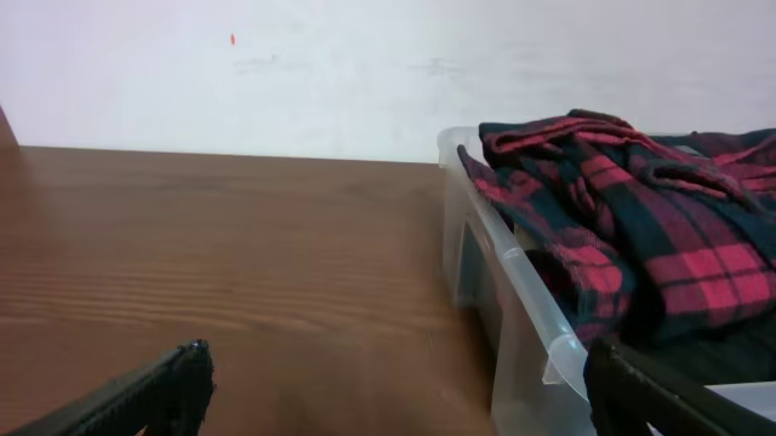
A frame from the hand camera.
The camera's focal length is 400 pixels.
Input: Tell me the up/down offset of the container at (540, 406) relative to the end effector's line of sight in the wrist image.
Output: 11.2 centimeters down
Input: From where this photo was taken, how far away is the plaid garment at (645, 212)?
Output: 20.0 centimeters
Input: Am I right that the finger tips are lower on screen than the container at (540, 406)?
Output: no
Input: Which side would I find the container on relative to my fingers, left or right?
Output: right
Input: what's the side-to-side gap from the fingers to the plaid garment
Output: 13.2 centimeters right
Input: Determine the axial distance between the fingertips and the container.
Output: 7.5 centimeters
